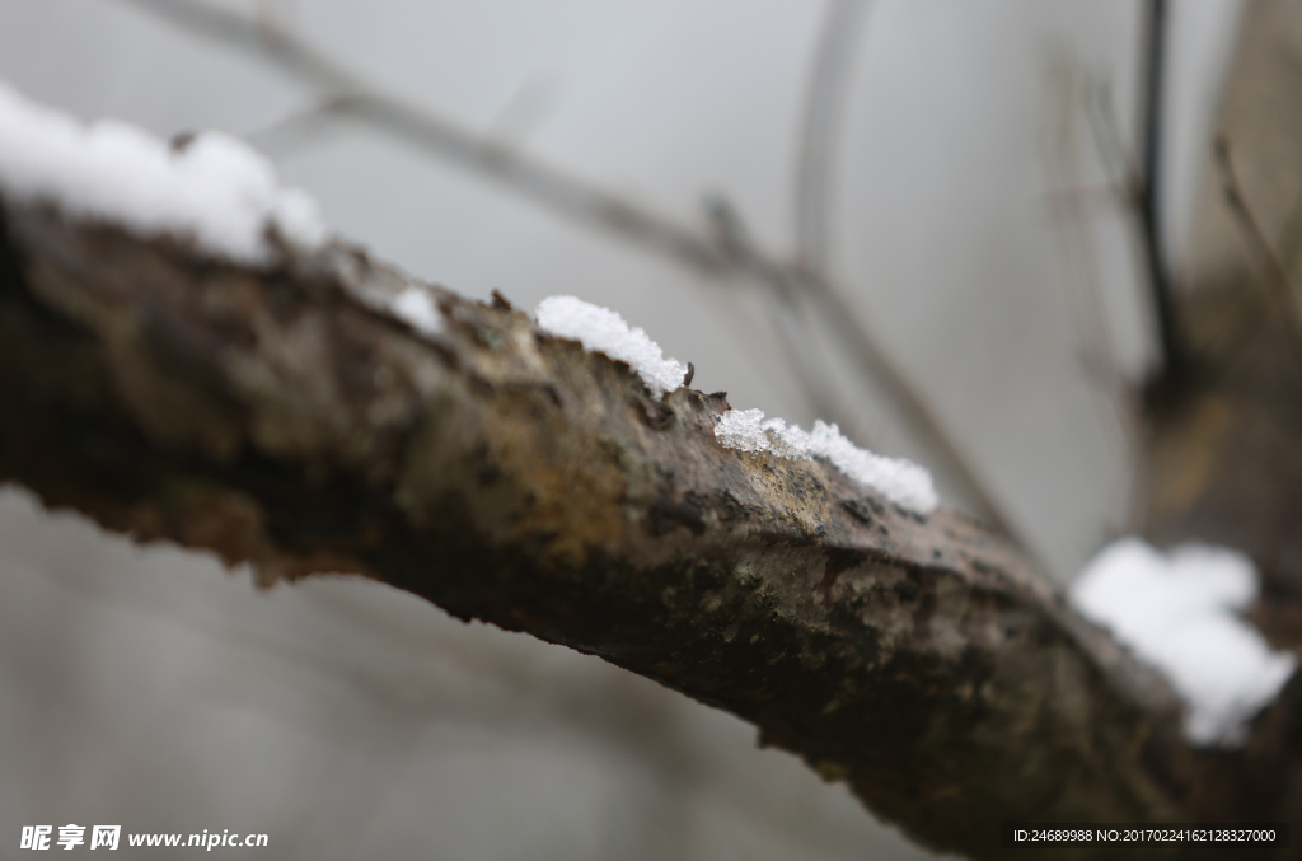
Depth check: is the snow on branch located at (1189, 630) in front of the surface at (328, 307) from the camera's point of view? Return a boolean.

false

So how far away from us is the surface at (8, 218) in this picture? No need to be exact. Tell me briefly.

Roughly 7 centimeters.

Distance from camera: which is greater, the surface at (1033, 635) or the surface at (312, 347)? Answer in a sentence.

I think the surface at (1033, 635).

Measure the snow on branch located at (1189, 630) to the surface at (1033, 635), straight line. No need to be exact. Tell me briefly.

About 8 centimeters apart.

